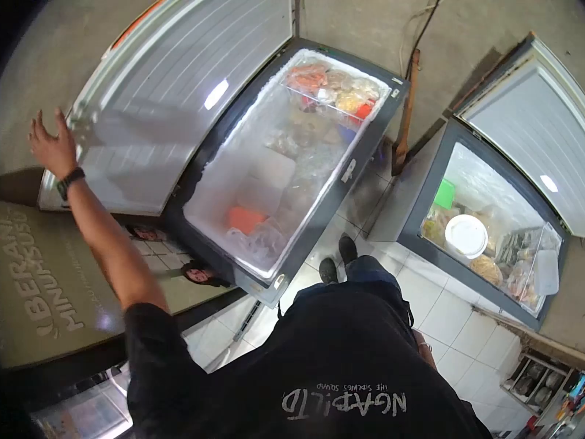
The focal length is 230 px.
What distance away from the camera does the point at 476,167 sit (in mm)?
752

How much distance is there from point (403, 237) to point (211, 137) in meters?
0.821

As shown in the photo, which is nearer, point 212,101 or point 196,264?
point 212,101

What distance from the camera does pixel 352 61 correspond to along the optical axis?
800 mm

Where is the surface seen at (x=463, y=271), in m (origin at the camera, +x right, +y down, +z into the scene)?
(0.639, 0.199, 0.649)

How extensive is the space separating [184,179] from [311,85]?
657 millimetres

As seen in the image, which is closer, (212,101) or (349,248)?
(212,101)

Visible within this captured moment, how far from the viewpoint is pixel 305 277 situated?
1.363m

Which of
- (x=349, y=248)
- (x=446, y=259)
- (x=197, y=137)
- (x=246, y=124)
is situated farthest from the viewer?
(x=349, y=248)

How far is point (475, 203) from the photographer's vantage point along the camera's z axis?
100.0 centimetres

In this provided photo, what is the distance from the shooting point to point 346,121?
0.901m

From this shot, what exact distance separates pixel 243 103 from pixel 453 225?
3.671ft

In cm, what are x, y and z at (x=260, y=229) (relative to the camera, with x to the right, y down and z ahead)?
(-15.2, 4.8, 107.8)

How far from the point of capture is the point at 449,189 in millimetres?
960

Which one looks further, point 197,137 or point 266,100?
point 266,100

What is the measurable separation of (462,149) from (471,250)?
475 mm

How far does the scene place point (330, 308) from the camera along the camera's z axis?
51.3cm

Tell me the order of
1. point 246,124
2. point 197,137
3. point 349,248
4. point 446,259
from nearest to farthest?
point 446,259 < point 197,137 < point 246,124 < point 349,248

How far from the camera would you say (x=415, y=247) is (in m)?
0.701

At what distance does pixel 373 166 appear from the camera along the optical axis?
1383mm

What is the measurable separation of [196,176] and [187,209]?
0.143m

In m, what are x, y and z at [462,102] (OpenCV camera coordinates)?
(0.639, -0.457, 0.593)

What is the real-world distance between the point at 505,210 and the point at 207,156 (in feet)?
5.037
